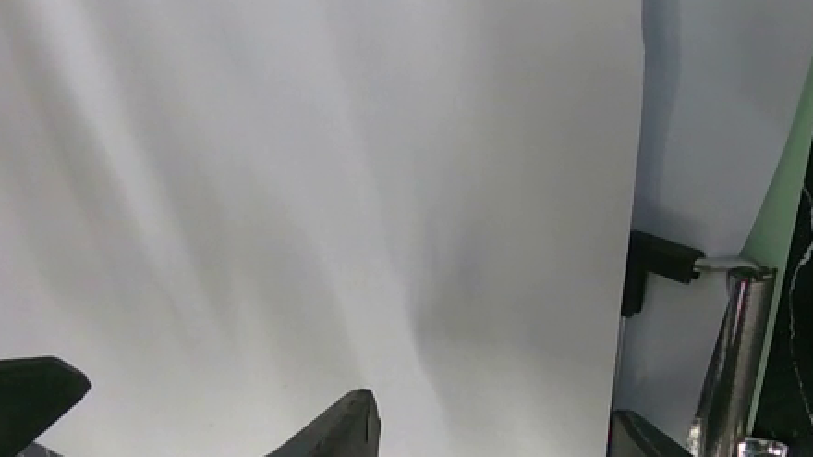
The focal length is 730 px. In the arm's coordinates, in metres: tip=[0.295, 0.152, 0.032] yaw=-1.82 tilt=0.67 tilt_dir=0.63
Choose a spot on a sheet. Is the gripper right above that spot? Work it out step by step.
Sheet: pixel (257, 156)
Spot straight below the gripper: (525, 388)
Offset right in the image ≈ -0.073 m
Offset up in the image ≈ 0.044 m
Image right, in the arm's axes = (cos(yaw), sin(yaw)) = (cos(-1.82), sin(-1.82)) = (-0.247, -0.969)
Image up, in the arm's axes = (-sin(yaw), cos(yaw)) = (0.969, -0.247)
Move = offset right * image right + offset up * image up = -0.073 * (-0.247, -0.969) + 0.044 * (0.969, -0.247) = (0.061, 0.060) m
Goal = tip + move = (0.295, 0.152) + (0.061, 0.060) = (0.356, 0.212) m
Distance to move = sqrt(0.061^2 + 0.060^2) = 0.086 m
Lined up (within 0.02 m)? 0.086 >= 0.02, so no
